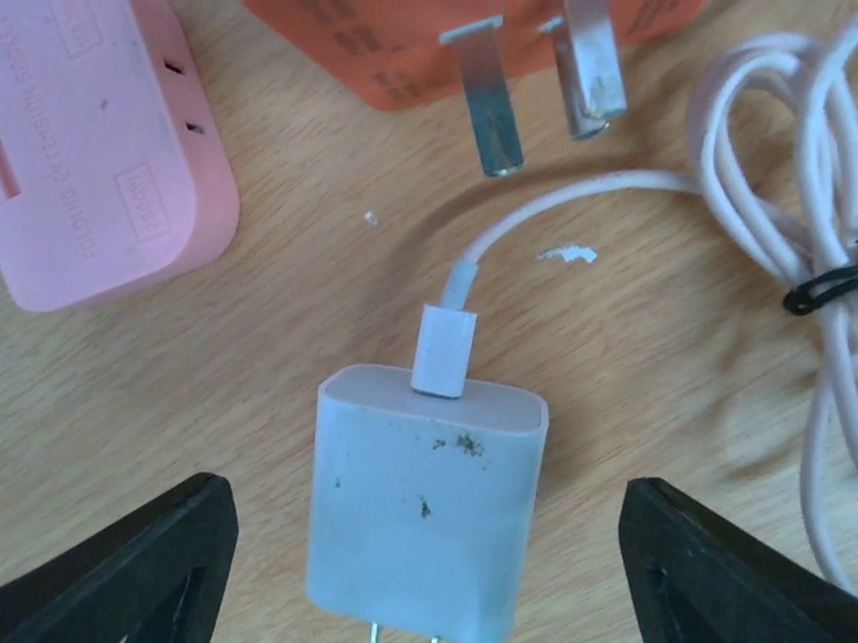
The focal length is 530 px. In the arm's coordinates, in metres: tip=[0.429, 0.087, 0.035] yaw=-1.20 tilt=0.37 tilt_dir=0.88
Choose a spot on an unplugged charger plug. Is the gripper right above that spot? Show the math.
Unplugged charger plug: at (426, 496)
Going straight down, the gripper lands at: (428, 503)
Offset right in the picture ≈ 0.001 m
Offset up in the picture ≈ 0.004 m
Picture right, in the arm's axes = (cos(yaw), sin(yaw)) = (cos(-1.20), sin(-1.20)) = (0.362, -0.932)
Picture up, in the arm's axes = (-sin(yaw), cos(yaw)) = (0.932, 0.362)
Move = offset right * picture right + offset up * picture up = 0.001 * (0.362, -0.932) + 0.004 * (0.932, 0.362) = (0.004, 0.001) m
Goal = tip + move = (0.429, 0.087) + (0.004, 0.001) = (0.433, 0.088) m
Length of the move = sqrt(0.004^2 + 0.001^2) = 0.004 m
Lined up (within 0.02 m)? 0.004 < 0.02, so yes
